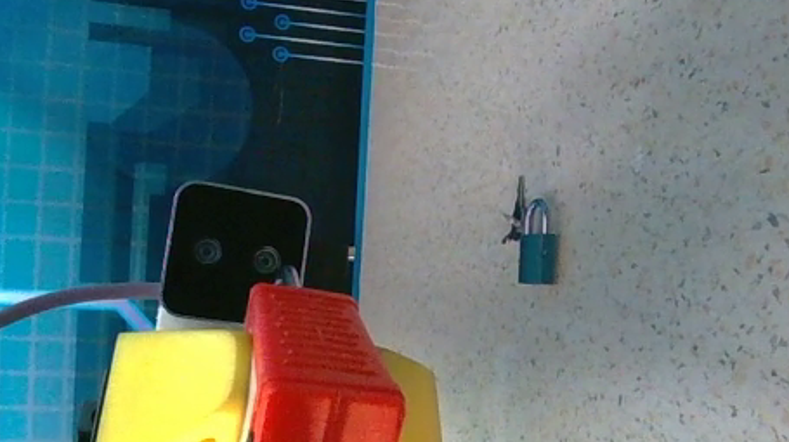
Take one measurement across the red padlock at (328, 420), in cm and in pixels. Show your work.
Real size ≈ 2.1 cm
Opposite edges: (251, 417), (402, 423)
Size in pixels = √((402 - 251)² + (423 - 417)²) = 151 px
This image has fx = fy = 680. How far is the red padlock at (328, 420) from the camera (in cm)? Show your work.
Distance = focal length · real size / size in pixels = 680 · 2.1 / 151 = 9.5 cm
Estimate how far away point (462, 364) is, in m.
0.434
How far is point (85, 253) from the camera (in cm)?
73.3
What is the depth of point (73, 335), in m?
0.730
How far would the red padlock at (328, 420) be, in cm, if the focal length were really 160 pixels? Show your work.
Distance = focal length · real size / size in pixels = 160 · 2.1 / 151 = 2.2 cm
